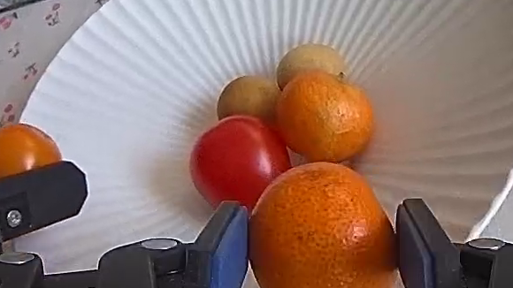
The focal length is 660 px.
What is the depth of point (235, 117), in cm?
24.6
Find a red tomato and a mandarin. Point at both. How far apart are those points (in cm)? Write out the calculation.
Red tomato: pixel (241, 154), depth ≈ 23.4 cm
Mandarin: pixel (320, 233), depth ≈ 12.9 cm
Gap across the image ≈ 2.9 cm
Depth gap = 23.4 - 12.9 = 10.5 cm
Distance = √(gap across the image² + depth gap²) = √(2.9² + 10.5²) = 10.9 cm
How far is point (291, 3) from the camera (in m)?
0.305
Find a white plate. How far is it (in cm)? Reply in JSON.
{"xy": [433, 30], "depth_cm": 26.1}
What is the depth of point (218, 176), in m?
0.235
